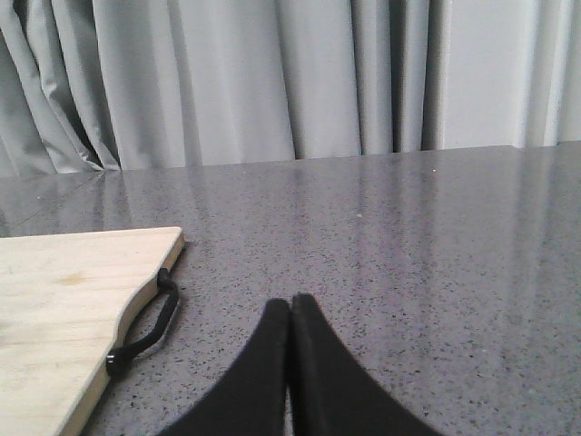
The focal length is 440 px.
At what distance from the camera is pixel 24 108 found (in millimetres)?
727

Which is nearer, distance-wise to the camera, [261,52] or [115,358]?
[115,358]

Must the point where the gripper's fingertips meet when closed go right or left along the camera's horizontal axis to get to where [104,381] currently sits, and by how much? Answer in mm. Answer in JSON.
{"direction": "left", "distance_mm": 105}

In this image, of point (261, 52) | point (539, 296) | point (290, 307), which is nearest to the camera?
point (290, 307)

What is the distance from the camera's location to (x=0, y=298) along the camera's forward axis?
325mm

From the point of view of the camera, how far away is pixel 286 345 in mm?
88

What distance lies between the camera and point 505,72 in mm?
693

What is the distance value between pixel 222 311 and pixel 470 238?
0.766 ft

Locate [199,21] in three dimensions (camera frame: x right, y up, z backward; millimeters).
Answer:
(-146, 289, -691)

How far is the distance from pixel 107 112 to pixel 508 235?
24.22 inches

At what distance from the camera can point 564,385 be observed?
23.1cm

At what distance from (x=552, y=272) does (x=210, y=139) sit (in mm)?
559

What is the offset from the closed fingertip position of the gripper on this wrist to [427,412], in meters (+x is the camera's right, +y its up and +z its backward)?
(0.065, -0.069, -0.104)

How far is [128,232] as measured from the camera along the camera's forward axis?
42.8cm

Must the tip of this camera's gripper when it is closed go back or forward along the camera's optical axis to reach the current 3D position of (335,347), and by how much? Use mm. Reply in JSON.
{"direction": "back", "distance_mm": 31}

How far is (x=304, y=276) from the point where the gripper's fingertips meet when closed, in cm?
24.3

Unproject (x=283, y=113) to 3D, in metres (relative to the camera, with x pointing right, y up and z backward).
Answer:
(-0.017, 0.154, -0.720)

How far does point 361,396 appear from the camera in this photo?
0.231 feet

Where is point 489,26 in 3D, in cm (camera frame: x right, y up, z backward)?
(29.2, 27.1, -66.9)

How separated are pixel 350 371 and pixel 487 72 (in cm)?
72.1

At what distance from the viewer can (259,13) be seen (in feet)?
2.167

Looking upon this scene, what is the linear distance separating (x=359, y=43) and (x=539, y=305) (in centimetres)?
50.0

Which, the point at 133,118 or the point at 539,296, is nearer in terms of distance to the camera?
the point at 539,296

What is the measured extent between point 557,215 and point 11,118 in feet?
2.553

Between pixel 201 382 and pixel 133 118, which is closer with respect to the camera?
pixel 201 382

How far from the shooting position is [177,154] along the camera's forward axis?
760mm

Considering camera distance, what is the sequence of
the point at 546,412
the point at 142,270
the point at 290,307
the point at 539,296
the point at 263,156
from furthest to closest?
the point at 263,156
the point at 142,270
the point at 539,296
the point at 546,412
the point at 290,307
